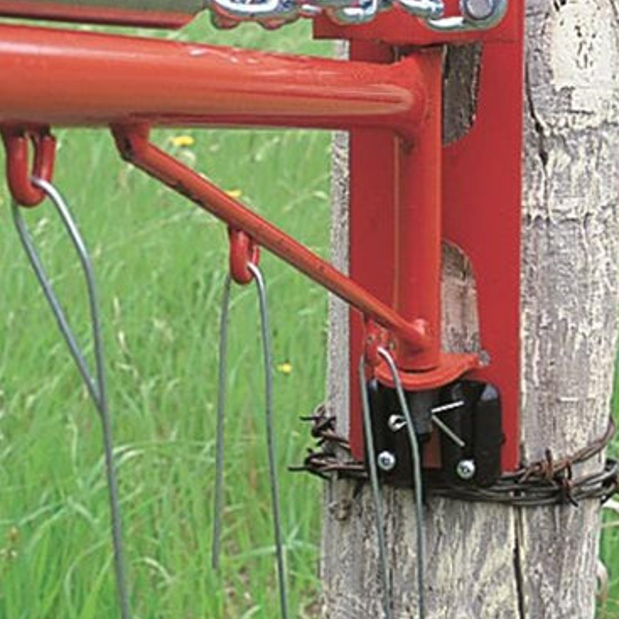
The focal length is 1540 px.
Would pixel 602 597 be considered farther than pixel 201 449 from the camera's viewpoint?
No

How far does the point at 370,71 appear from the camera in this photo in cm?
102

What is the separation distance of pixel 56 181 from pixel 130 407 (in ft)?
4.02

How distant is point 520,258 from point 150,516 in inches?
53.8

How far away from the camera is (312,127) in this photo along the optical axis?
1010mm

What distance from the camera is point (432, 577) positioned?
1.22 meters

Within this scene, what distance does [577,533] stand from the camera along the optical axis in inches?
48.9

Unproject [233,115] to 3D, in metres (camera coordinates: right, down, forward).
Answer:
(-0.04, -0.11, 0.91)

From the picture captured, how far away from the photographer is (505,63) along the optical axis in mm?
1107

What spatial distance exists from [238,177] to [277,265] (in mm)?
542

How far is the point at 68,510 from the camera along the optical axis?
2.19 metres

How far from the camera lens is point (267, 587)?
7.85 ft

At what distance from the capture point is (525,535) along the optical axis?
1211 mm

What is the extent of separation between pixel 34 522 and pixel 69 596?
21 cm

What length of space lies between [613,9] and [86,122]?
20.0 inches

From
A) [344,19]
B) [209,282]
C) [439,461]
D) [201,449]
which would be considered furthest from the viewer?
[209,282]

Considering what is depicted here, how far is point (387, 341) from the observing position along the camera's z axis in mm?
1135

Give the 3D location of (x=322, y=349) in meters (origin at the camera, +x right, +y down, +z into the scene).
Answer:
(0.03, 0.07, 2.88)

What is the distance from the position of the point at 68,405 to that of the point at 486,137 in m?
1.66

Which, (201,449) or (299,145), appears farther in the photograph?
(299,145)

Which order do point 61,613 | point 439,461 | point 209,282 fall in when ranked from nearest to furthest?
point 439,461, point 61,613, point 209,282

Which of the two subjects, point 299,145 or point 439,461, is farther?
point 299,145

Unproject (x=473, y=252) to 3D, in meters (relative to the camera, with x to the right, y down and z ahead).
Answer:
(0.12, -0.04, 1.15)
